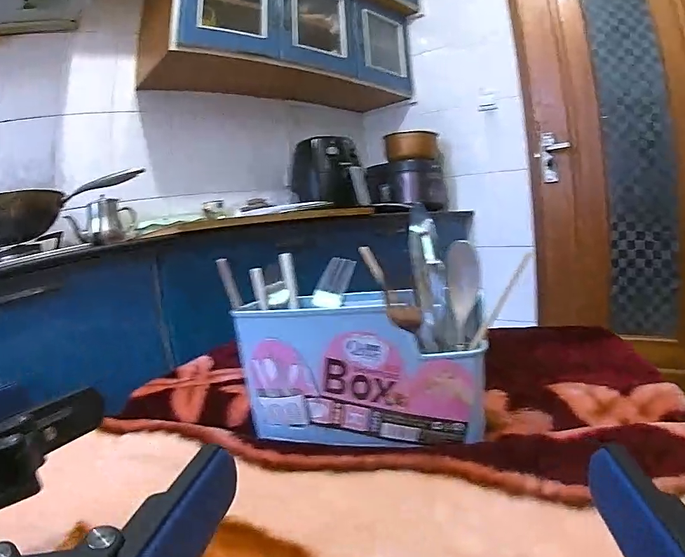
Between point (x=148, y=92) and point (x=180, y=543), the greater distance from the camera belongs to point (x=148, y=92).
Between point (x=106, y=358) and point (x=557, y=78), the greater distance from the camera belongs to point (x=557, y=78).
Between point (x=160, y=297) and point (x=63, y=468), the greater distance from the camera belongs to point (x=160, y=297).
